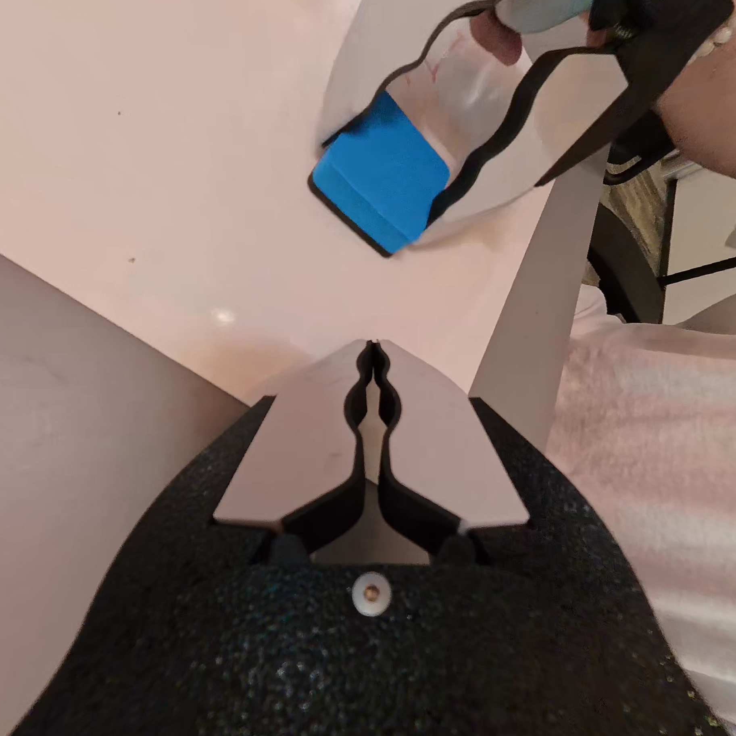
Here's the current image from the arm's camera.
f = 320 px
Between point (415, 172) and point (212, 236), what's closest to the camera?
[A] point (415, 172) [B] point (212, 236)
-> [B] point (212, 236)
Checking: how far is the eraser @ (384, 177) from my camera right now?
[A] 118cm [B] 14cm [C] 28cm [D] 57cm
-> [B] 14cm
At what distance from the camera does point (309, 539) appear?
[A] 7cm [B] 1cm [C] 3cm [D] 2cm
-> [A] 7cm
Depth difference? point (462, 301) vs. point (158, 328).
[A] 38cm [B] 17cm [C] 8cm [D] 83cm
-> [C] 8cm
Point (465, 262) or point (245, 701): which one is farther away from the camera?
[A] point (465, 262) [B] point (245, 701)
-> [A] point (465, 262)
